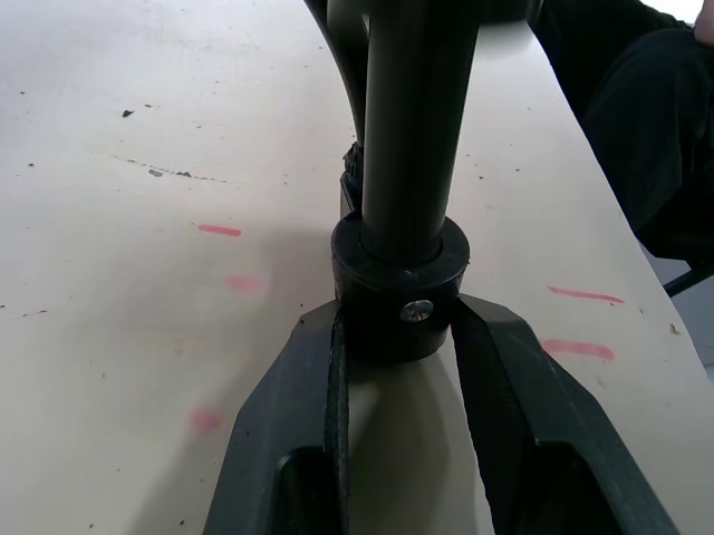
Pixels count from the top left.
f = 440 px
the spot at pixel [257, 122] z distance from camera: 16.1 cm
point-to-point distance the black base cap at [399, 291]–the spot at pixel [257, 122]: 10.9 cm
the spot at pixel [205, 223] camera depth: 12.5 cm
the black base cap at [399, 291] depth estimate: 8.0 cm
